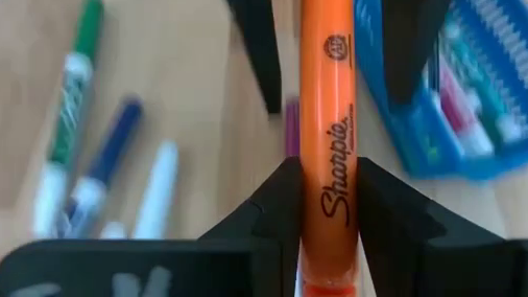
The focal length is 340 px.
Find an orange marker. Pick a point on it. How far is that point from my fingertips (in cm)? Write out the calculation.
Where the fingertips would meet: at (329, 169), depth ≈ 10.9 cm
Orange marker: at (328, 109), depth ≈ 9.7 cm
Ahead = object depth - fingertip depth = 9.7 - 10.9 = -1.2 cm
Right of the fingertips ≈ -0.2 cm
Down from the fingertips ≈ -1.9 cm
Distance = √(ahead² + right² + down²) = √((-1.2)² + (-0.2)² + (-1.9)²) = 2.3 cm
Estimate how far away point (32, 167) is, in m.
0.159
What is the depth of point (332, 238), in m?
0.089
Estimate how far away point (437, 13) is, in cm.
10.7
